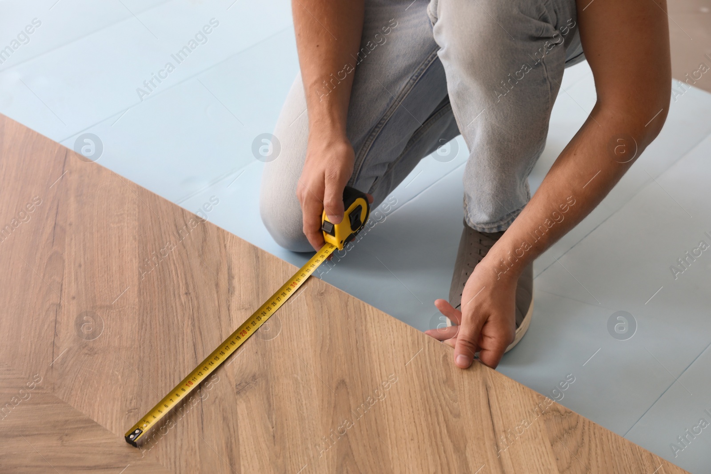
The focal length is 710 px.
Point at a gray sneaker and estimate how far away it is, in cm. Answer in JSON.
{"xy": [466, 266], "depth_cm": 85.7}
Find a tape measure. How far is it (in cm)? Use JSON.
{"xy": [264, 312], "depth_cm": 66.3}
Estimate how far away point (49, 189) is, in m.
0.75
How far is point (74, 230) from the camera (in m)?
0.72
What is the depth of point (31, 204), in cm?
74.1
